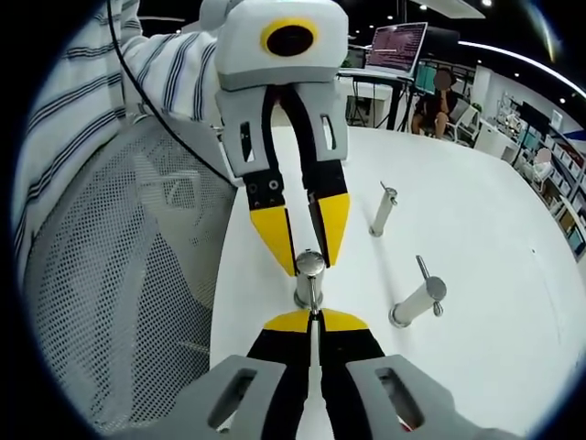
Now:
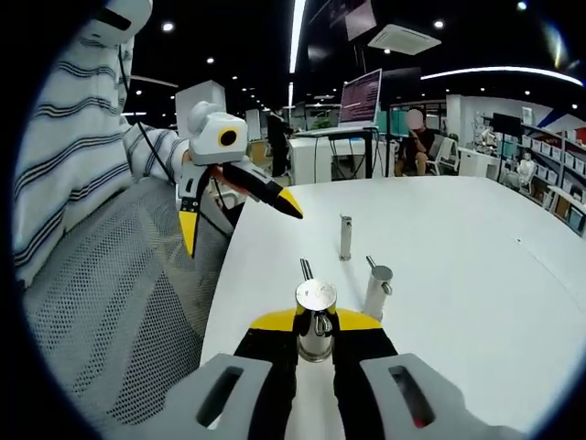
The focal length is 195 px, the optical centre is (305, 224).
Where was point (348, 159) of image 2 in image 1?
[364, 102]
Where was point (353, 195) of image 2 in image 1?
[381, 148]
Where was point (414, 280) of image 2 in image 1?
[443, 273]
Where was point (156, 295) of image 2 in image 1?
[150, 280]
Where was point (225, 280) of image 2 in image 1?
[232, 248]
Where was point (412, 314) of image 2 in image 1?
[437, 316]
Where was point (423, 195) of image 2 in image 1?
[452, 166]
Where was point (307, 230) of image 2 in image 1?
hidden
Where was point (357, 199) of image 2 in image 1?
[385, 154]
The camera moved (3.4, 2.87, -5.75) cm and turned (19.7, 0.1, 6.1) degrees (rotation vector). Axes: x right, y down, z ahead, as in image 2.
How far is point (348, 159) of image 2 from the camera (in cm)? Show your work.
Match in image 1: (364, 102)
Lens distortion: too large to triangulate
Depth ~ 229.2 cm
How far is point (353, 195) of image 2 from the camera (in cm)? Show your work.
Match in image 1: (381, 148)
Lens distortion: too large to triangulate
Depth ~ 49.2 cm
